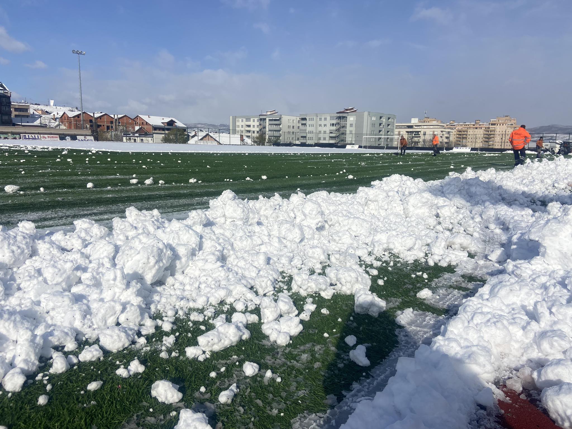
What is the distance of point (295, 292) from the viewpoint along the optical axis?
10.0 feet

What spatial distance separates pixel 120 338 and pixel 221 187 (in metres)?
5.85

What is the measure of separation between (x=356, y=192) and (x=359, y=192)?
2128 millimetres

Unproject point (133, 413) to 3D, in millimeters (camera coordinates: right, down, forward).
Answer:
(-724, 946, 1720)

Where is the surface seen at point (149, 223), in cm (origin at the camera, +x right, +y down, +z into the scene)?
(-138, 9, 364)

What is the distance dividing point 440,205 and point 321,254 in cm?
306

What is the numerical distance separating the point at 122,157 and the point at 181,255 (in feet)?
46.9

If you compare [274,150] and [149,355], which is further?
[274,150]

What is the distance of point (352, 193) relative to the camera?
25.5 ft

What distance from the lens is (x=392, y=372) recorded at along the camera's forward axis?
2141 millimetres

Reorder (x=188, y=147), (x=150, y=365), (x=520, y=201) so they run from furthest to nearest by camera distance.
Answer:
(x=188, y=147) → (x=520, y=201) → (x=150, y=365)

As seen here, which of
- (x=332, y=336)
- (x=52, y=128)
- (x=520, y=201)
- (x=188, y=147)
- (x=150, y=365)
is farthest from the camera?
(x=52, y=128)

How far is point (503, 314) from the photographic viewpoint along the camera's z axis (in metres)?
2.42

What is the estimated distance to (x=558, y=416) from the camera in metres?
1.74

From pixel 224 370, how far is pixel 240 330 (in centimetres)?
35

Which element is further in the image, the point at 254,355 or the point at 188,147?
the point at 188,147

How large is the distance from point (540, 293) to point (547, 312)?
0.34 meters

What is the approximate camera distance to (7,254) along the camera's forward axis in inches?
103

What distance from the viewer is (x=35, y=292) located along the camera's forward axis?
2.43 meters

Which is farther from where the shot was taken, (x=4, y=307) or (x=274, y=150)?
(x=274, y=150)

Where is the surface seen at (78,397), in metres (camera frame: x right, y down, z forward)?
(-1.02, 0.90, 1.78)

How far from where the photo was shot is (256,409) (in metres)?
1.80

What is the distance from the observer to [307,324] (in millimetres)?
2605
